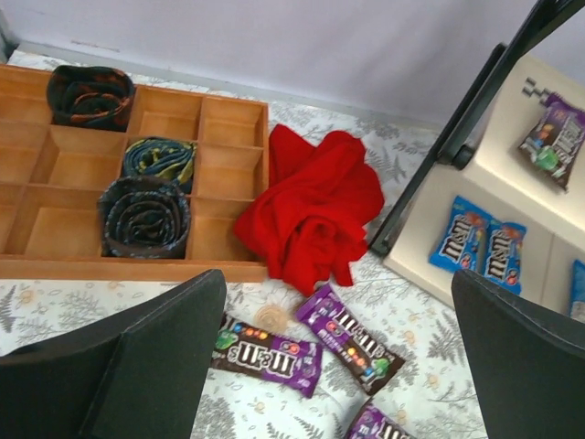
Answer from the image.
- Should you shift left or right to be lined up with the blue candy bag at pixel (456,255)?
[1] right
[2] left
- [1] right
- Is the glossy purple candy packet at pixel (254,352) at a distance of less than 5 in from the tips of the gripper fingers?
[1] No
[2] Yes
- [1] No
